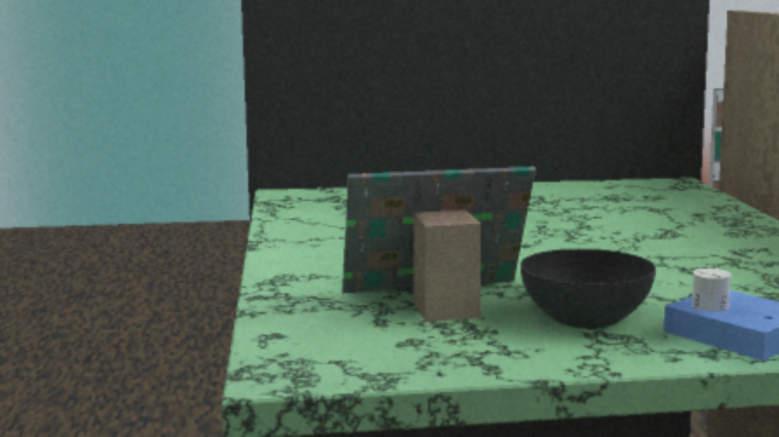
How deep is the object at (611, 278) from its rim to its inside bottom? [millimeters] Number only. 41
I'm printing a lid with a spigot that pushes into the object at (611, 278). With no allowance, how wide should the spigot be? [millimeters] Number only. 116
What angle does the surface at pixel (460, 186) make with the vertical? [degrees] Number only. 28
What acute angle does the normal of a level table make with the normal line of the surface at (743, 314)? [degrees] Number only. 0
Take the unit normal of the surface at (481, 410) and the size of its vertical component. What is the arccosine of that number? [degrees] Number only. 90
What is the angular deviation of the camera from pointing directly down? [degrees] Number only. 77
